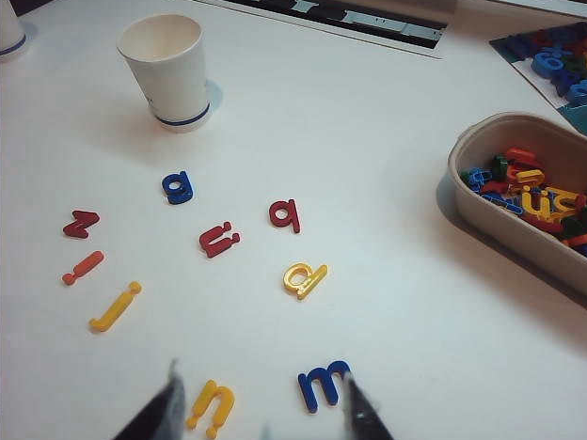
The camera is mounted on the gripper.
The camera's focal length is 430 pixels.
<question>does the point at (161,290) sit further than 80cm away from the lens</question>
<answer>no</answer>
<question>How far is the point at (431,137) located from the point at (563,296)? I need it in centimeters. Round it.</question>
<answer>roughly 18cm</answer>
<question>Range to the point at (393,219)? I need it in centimeters. Round it.</question>
<answer>roughly 35cm</answer>
<question>How far off is the point at (266,237) from whoever took this picture? I need it in centimeters. Round it.</question>
<answer>roughly 34cm</answer>
